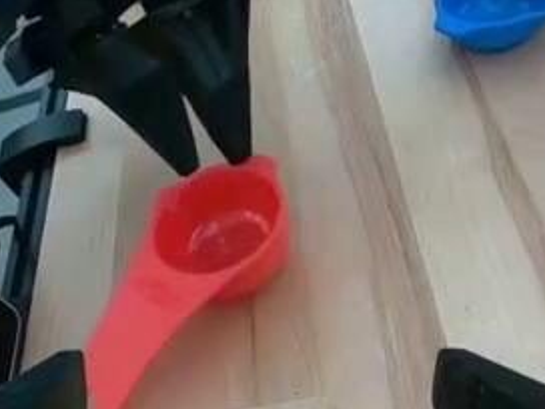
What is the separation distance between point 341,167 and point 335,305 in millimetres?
75

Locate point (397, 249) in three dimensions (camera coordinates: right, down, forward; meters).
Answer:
(0.050, 0.019, 0.272)

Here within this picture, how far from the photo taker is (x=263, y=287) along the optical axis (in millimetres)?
274

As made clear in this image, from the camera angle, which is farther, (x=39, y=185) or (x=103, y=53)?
(x=39, y=185)

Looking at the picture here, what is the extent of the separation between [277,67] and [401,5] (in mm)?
76

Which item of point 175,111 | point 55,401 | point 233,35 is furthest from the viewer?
point 175,111

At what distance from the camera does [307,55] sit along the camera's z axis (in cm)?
37.1

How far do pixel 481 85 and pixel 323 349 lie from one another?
0.153m

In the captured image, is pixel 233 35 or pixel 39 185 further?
pixel 39 185

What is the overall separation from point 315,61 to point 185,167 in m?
0.102

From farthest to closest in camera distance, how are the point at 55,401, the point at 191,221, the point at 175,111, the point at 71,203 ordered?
the point at 71,203 > the point at 175,111 > the point at 191,221 > the point at 55,401

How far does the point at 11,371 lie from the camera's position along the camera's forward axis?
0.265 metres

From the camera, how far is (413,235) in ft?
0.901

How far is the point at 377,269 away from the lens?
0.267 meters

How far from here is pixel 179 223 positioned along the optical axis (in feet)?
0.908

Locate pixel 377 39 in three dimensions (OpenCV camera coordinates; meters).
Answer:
(0.054, -0.087, 0.364)

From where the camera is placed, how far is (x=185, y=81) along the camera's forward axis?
0.259 m

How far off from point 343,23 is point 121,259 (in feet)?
0.606

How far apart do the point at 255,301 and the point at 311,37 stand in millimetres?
176

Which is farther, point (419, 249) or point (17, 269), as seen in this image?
point (17, 269)

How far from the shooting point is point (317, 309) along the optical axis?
261 millimetres

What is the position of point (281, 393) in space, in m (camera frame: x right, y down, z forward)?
(0.003, 0.071, 0.240)

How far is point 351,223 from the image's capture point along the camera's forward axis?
28.6cm
